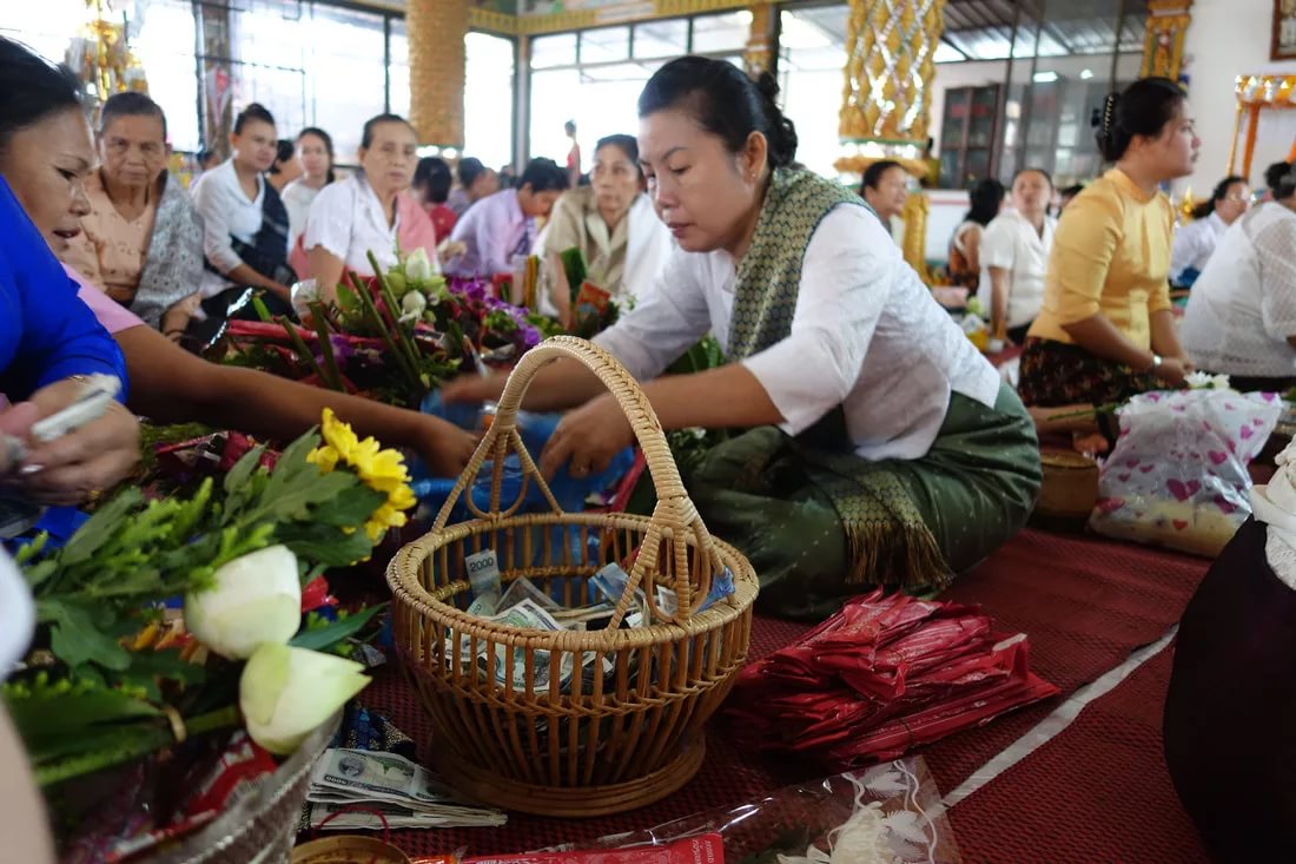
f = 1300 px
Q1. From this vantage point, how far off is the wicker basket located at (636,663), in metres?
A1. 1.149 metres

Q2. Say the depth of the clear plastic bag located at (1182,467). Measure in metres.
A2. 2.007 metres

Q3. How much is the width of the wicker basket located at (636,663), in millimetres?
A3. 307 millimetres

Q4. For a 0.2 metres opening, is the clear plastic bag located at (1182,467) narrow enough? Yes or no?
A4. No

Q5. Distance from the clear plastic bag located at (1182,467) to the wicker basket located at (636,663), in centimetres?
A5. 120.5 centimetres

